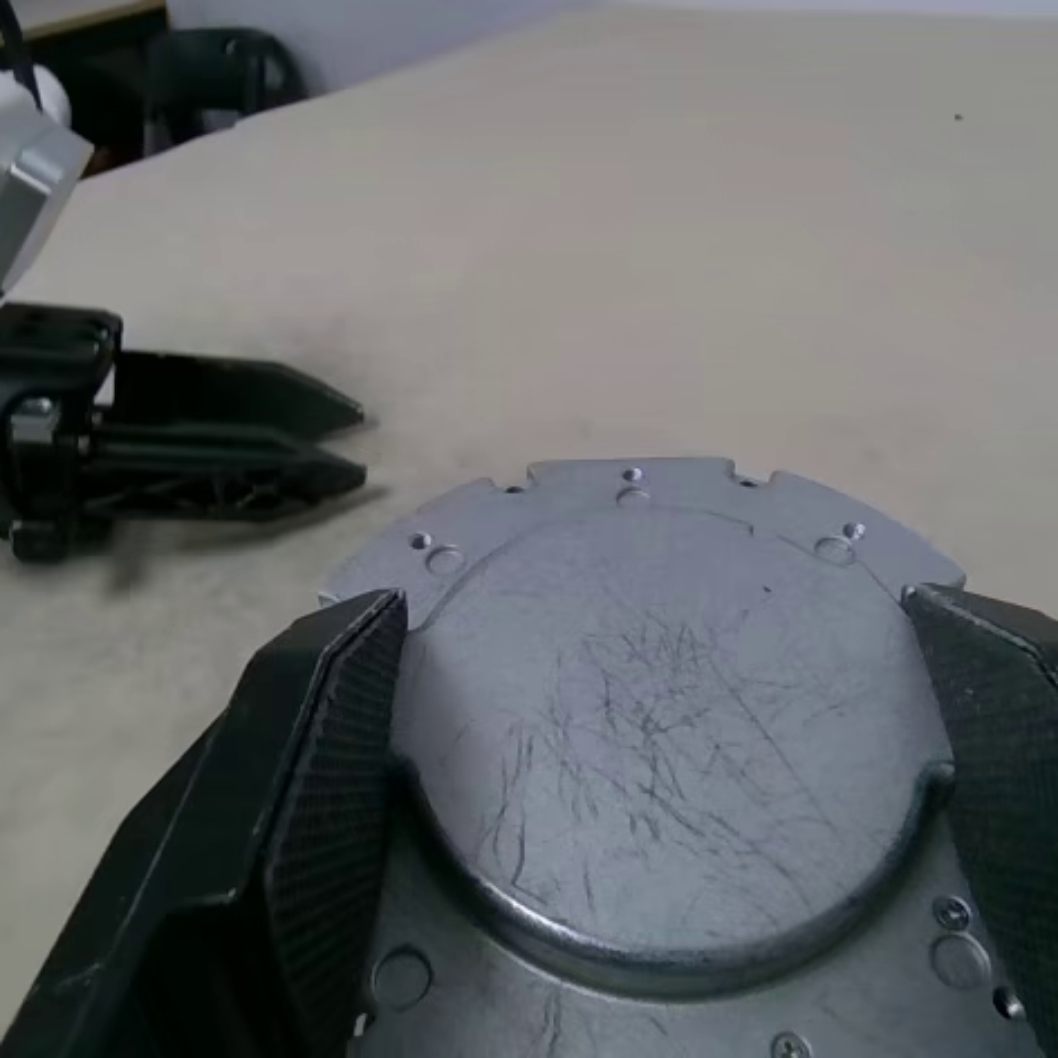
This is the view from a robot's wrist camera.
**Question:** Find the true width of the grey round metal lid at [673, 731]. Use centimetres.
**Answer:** 5.8

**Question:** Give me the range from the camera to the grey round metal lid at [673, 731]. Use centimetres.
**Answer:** 9.3

